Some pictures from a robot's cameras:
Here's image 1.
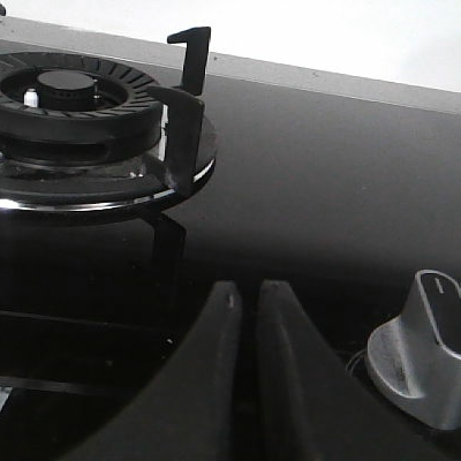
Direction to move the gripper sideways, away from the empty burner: right.
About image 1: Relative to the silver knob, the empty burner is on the left in the image.
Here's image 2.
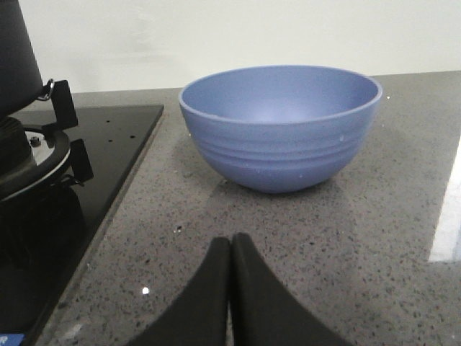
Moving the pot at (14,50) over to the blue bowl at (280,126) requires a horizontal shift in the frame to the right.
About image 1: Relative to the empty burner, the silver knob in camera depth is closer.
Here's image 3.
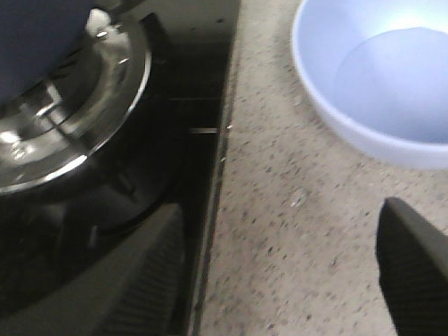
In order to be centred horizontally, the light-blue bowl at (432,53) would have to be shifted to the left.
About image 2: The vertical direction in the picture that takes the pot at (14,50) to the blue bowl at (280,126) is down.
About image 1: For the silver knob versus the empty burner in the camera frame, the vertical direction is down.
